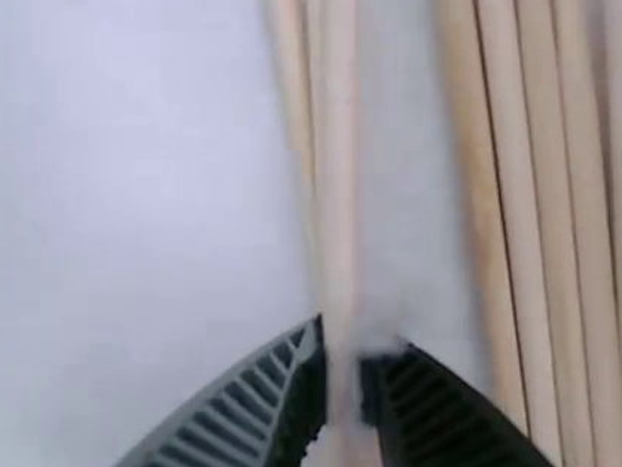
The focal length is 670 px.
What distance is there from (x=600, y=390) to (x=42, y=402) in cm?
11.2

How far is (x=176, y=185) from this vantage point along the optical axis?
130 mm

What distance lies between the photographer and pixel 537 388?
123 mm

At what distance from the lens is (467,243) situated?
123 millimetres

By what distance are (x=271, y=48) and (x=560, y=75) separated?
0.168 ft

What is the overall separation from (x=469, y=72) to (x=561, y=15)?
1.8 centimetres

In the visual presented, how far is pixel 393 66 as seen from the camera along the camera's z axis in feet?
0.387

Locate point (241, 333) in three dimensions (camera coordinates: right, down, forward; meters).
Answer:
(-0.014, 0.020, 0.135)

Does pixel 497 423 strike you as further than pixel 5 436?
No

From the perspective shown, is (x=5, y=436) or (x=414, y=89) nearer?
(x=414, y=89)

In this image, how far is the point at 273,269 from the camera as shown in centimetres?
13.1

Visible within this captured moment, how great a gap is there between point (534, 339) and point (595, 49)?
0.053 m

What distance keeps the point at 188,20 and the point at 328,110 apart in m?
0.030

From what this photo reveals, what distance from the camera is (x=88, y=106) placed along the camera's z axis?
0.426 feet

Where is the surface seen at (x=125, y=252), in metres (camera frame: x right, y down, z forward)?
(-0.036, 0.004, 0.135)

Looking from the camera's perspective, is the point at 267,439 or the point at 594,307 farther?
the point at 594,307

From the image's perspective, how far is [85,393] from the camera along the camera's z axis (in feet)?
0.471

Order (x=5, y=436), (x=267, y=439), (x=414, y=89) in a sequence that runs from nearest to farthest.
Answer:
(x=267, y=439), (x=414, y=89), (x=5, y=436)

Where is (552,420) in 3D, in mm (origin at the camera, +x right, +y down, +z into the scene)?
(46, 35, 124)

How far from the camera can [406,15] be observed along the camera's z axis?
0.379 feet

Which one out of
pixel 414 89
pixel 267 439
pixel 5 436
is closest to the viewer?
pixel 267 439

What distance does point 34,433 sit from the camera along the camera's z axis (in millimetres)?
148
